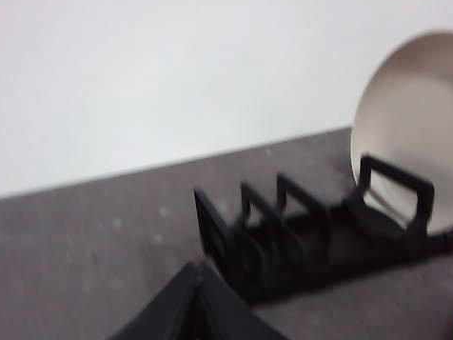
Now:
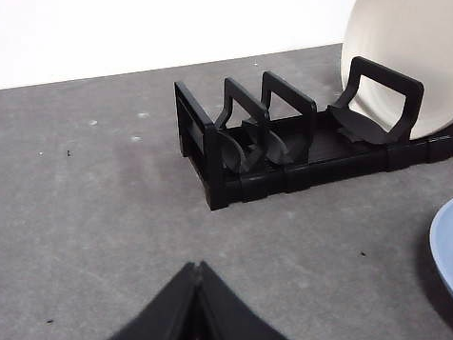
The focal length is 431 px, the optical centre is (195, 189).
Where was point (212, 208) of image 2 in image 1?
hidden
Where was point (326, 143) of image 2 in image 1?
[344, 236]
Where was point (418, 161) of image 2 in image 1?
[438, 254]
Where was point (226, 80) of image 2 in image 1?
[242, 184]
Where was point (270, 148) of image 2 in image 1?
[290, 249]
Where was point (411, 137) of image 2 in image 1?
[428, 234]
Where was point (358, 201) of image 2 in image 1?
[382, 302]
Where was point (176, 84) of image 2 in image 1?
[195, 191]
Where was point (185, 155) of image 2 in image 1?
[206, 256]
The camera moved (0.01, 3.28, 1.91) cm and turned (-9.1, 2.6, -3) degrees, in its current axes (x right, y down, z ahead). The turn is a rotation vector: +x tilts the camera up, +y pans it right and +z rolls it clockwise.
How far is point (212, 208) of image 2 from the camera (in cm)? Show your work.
Same point in image 1: hidden, so can't triangulate
Depth ≈ 37.1 cm
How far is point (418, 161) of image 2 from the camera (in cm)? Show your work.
Same point in image 1: (438, 254)
Lens distortion: small
Without the rotation = (438, 254) rotated by (9.1, -2.6, 3) degrees = (408, 196)
Parallax in y = 196 - 161 = 35 px
Pixels from centre = 196 - 189 = 7 px
Depth = (focal length · move down - pixels from centre · move ahead) / parallax = (431 · 3.28 - 7 · 1.91) / 35 = (1413.68 - 13.37) / 35 = 1400.31 / 35 = 40.0 cm
